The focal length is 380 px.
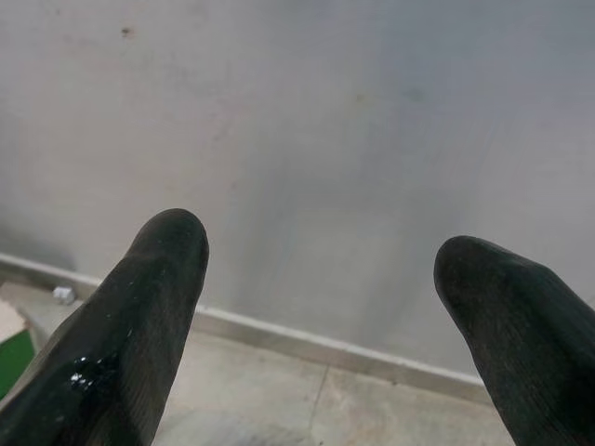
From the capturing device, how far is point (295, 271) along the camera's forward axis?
0.79m

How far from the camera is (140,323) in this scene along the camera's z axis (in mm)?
61

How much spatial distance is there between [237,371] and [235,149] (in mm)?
533

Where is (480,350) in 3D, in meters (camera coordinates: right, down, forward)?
(0.039, 0.028, 0.083)

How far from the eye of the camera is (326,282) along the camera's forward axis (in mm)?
794

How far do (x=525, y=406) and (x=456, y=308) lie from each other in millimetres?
27

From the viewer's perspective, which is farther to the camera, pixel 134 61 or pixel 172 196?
pixel 172 196

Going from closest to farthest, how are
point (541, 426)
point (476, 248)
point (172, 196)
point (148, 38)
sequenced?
point (541, 426), point (476, 248), point (148, 38), point (172, 196)

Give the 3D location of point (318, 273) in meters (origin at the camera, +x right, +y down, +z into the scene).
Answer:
(0.037, 0.104, 0.784)

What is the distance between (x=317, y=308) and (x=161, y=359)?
795 mm

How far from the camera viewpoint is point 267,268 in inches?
31.12

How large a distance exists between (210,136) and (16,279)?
2.135ft

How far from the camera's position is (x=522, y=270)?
7.5cm

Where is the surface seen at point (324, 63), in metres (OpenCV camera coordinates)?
(0.034, -0.220, 0.519)

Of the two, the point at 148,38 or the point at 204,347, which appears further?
the point at 204,347

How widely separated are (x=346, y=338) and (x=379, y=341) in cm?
7.8

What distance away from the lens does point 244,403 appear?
2.731ft

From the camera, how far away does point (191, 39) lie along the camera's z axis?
52.5 cm

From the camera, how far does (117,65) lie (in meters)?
0.56

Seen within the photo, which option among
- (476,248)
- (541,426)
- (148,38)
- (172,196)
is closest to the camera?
(541,426)

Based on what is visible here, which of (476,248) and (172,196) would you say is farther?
(172,196)

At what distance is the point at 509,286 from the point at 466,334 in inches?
0.80

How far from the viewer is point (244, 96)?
56.4 cm
